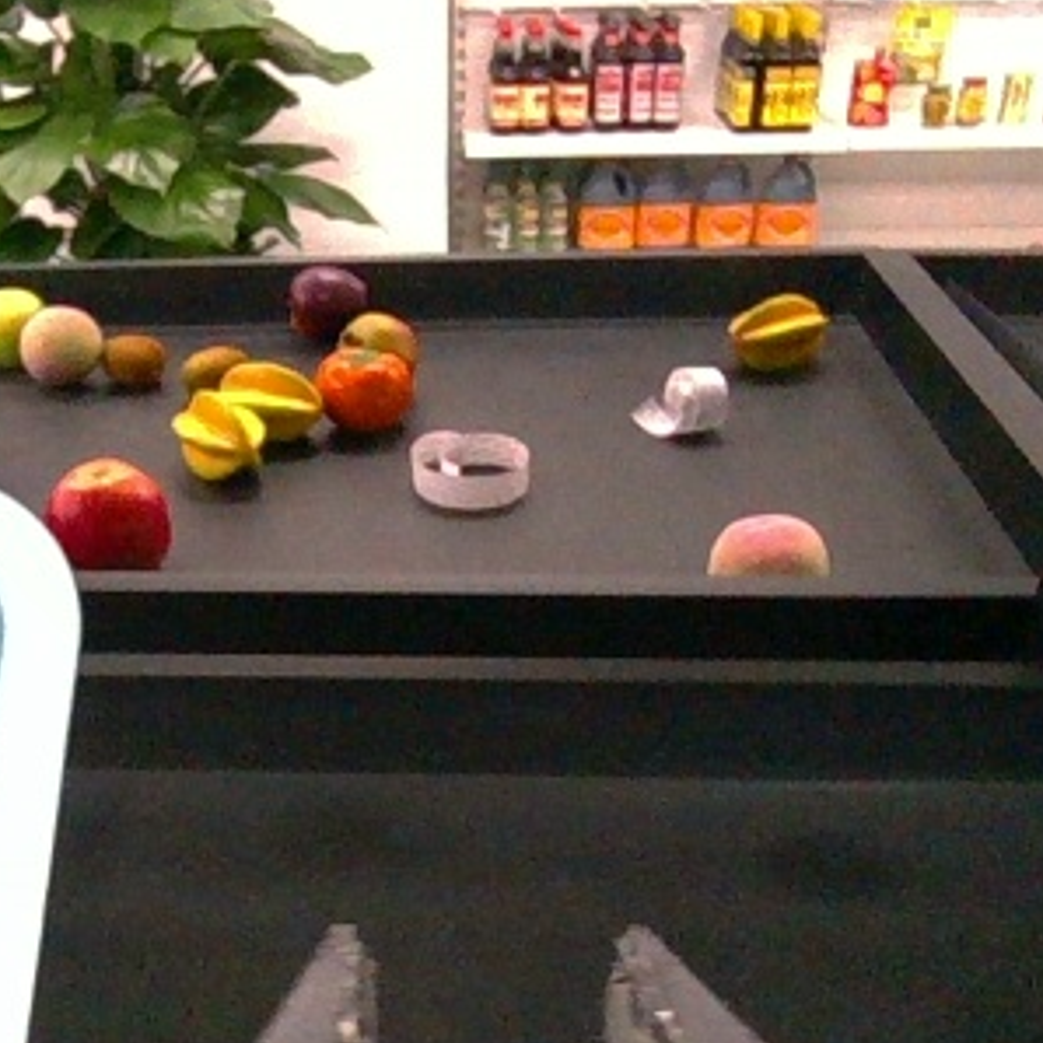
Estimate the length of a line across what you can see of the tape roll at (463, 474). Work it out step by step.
Real size ≈ 9.0 cm
Opposite edges: (414, 470), (526, 470)
Size in pixels = 526 - 414 = 112 px
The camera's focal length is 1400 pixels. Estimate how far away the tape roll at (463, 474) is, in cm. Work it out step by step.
Depth = focal length × real size / size in pixels = 1400 × 9.0 / 112 = 112.5 cm
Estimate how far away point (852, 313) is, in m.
1.435
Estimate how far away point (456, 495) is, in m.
1.104
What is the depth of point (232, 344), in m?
1.446
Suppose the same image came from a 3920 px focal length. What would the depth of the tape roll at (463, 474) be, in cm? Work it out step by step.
Depth = focal length × real size / size in pixels = 3920 × 9.0 / 112 = 315.0 cm
